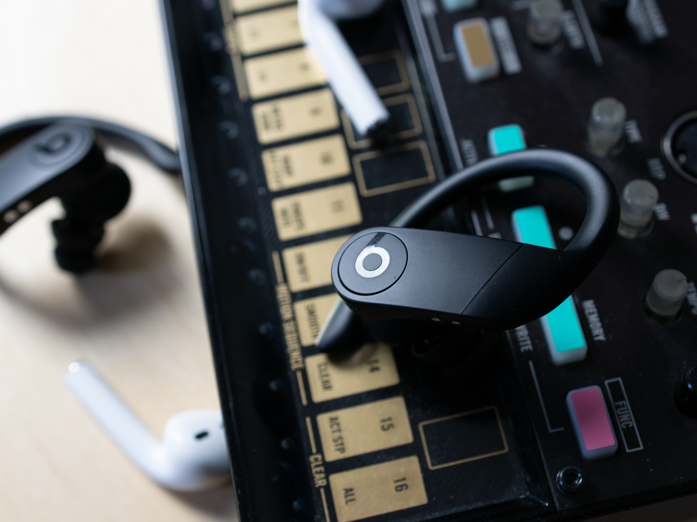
What's the distance to the white airpod earbud near x=177, y=446 from the camera position?
(A) 10.9 centimetres (B) 18.8 centimetres
=> (B)
how long is the pink button near x=592, y=422 actually, not in the image
(in cm)
=> 1.2 centimetres
The beats b logo button near x=372, y=263 — how wide is it in reality?
(A) 4.4 centimetres (B) 1.1 centimetres (C) 2.2 centimetres
=> (B)
